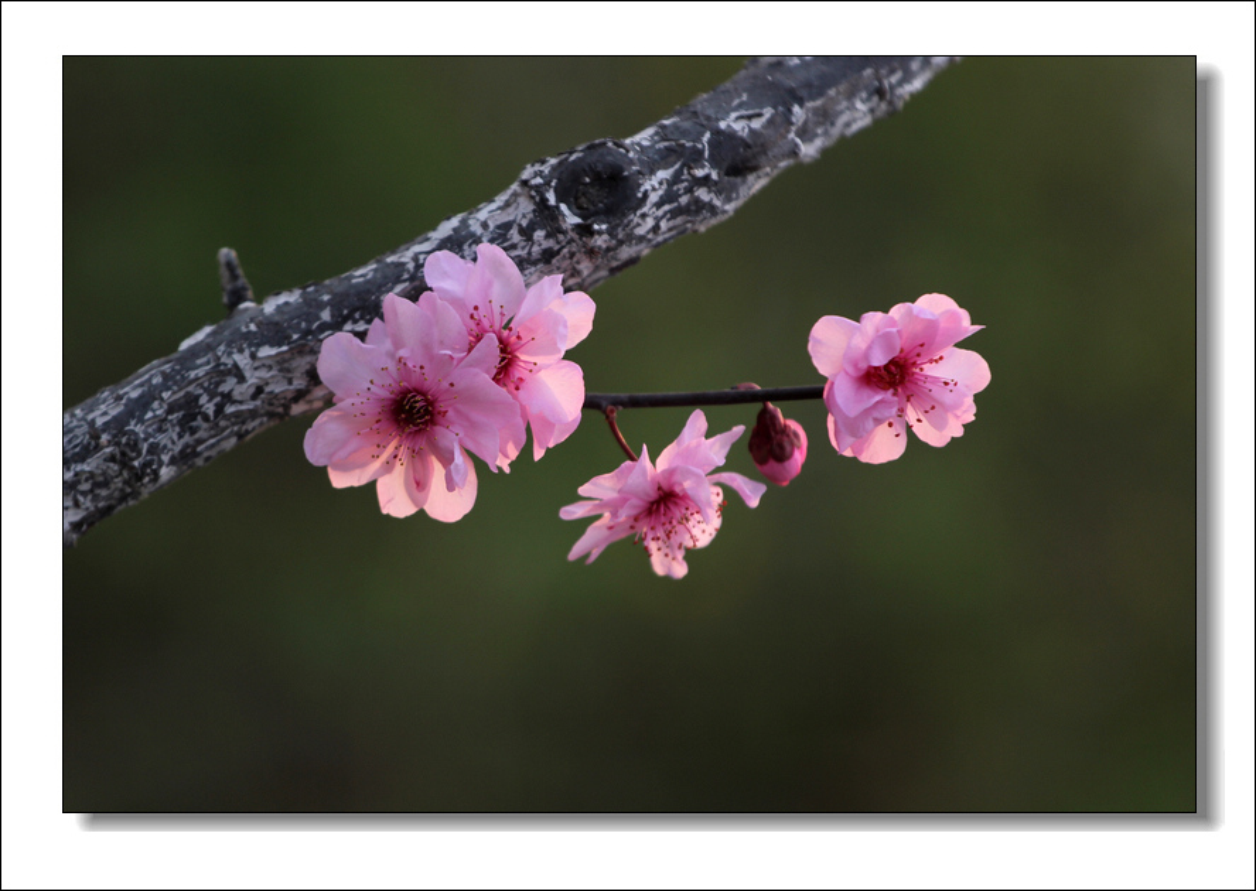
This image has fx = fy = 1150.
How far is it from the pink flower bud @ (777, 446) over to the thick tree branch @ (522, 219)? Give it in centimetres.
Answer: Roughly 5 centimeters in a straight line.
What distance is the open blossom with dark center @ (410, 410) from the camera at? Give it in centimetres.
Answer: Looks like 16 centimeters.
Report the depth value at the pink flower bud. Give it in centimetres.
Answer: It's roughly 18 centimeters from the lens.
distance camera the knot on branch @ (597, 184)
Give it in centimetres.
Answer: Estimated at 17 centimeters.
